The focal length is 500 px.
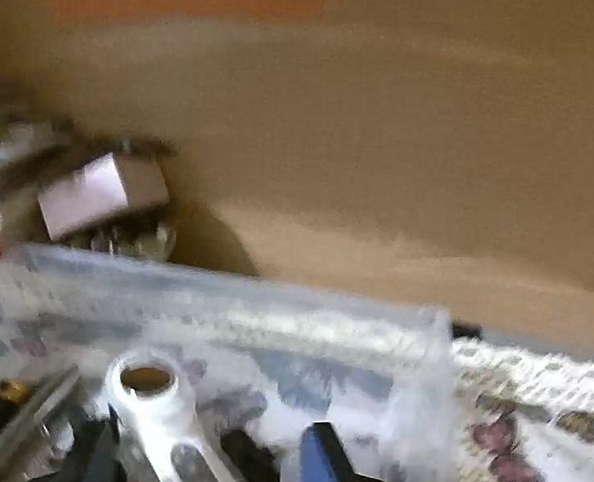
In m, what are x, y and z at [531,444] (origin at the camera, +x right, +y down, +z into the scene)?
(0.147, 0.114, 0.263)

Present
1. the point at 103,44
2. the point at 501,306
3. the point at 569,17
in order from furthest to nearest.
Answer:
the point at 501,306, the point at 103,44, the point at 569,17

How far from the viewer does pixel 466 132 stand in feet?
1.08

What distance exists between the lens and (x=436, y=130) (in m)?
0.33

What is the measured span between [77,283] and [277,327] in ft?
0.45

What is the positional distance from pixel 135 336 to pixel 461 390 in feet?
0.71

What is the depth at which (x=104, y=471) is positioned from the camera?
8.6cm

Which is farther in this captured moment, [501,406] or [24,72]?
[24,72]

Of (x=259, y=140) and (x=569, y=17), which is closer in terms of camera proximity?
(x=569, y=17)

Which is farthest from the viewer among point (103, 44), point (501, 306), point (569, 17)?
point (501, 306)

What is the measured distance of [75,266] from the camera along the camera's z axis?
284mm

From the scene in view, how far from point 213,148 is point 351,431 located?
224 mm

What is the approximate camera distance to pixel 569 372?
304 millimetres

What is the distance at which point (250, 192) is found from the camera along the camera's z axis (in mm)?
381

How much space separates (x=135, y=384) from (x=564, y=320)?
1.085 ft

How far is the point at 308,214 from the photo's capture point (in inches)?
14.98

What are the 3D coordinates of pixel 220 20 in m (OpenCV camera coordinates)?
(-0.047, -0.155, 0.325)

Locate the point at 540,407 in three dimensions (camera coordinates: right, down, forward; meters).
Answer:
(0.164, 0.100, 0.290)

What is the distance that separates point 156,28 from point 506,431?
0.35m

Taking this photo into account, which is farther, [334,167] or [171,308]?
[334,167]

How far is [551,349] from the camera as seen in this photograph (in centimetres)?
32.5

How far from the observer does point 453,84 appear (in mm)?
315

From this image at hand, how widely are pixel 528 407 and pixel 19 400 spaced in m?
0.32
